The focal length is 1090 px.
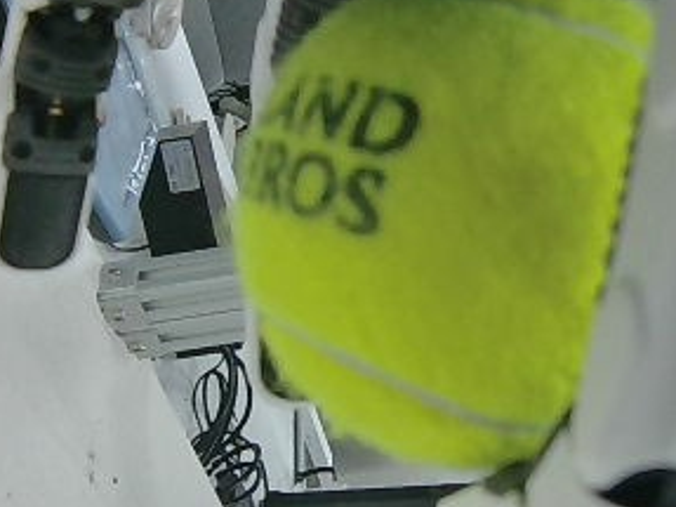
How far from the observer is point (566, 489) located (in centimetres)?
9.0

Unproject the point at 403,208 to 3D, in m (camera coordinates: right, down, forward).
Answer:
(0.006, -0.004, 0.099)

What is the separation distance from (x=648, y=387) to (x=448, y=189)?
2.7 centimetres

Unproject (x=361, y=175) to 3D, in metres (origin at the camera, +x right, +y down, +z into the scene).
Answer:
(0.002, -0.007, 0.100)

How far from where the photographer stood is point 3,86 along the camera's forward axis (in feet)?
0.57

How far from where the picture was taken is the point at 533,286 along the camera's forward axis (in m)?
0.10

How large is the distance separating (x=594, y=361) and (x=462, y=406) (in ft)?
0.06

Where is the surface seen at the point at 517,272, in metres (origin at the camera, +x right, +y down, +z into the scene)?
(0.016, 0.002, 0.098)

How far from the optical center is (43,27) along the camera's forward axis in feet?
0.55

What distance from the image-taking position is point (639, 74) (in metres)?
0.10

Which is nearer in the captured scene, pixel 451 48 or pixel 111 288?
pixel 451 48

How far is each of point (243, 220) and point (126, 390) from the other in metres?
0.65

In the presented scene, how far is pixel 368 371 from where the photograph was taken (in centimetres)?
10.4

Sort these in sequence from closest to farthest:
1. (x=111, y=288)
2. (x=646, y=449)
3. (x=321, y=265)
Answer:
(x=646, y=449), (x=321, y=265), (x=111, y=288)

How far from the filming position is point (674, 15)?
0.255 feet

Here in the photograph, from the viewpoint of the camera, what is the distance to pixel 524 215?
0.318ft

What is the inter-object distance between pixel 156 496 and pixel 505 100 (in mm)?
712

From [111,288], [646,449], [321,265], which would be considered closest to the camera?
[646,449]

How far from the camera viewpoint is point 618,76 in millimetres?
98

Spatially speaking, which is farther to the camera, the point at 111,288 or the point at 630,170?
the point at 111,288

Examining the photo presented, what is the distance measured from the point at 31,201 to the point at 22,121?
0.048 feet

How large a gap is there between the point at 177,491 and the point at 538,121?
0.76 meters

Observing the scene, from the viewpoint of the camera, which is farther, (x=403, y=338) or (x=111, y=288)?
(x=111, y=288)
